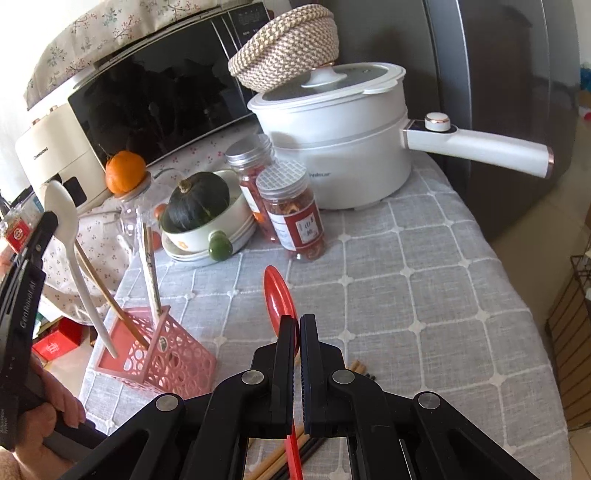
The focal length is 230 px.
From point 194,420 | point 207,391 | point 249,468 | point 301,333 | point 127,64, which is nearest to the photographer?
point 194,420

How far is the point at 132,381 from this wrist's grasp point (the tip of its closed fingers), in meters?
0.162

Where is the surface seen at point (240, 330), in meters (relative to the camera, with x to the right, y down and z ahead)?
(-0.066, 0.098, 0.303)

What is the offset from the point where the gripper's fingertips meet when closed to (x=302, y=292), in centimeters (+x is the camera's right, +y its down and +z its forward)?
(0.6, 1.7, 18.9)

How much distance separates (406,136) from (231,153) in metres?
0.232

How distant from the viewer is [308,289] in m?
0.320

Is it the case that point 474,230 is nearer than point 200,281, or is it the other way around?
point 474,230

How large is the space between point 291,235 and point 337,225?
92 mm

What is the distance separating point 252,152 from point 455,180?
40.6 centimetres

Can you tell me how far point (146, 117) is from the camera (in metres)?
0.450

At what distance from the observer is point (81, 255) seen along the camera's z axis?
0.674 feet

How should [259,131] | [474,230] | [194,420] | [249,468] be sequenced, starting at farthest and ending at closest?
[259,131] → [474,230] → [249,468] → [194,420]

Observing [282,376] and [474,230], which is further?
[474,230]

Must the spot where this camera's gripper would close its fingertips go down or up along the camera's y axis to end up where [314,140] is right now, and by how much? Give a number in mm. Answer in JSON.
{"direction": "up", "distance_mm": 168}

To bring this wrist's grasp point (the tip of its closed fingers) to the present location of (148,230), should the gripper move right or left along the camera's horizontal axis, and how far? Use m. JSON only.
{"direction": "left", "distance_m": 0.124}

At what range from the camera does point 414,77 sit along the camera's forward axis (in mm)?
412

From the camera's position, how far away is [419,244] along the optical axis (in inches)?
12.36

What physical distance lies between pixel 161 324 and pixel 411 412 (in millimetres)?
209

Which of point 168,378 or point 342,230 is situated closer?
point 168,378

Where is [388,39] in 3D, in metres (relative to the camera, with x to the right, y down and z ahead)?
(0.186, -0.420, 0.399)

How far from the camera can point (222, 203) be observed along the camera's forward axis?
380 millimetres

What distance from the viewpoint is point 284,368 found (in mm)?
84

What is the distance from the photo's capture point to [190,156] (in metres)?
0.567

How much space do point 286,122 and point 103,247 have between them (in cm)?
54.1

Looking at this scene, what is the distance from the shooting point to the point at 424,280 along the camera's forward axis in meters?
0.279

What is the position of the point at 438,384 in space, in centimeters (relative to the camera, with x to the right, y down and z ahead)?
(12.7, 12.3, 19.4)

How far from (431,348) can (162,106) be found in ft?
1.993
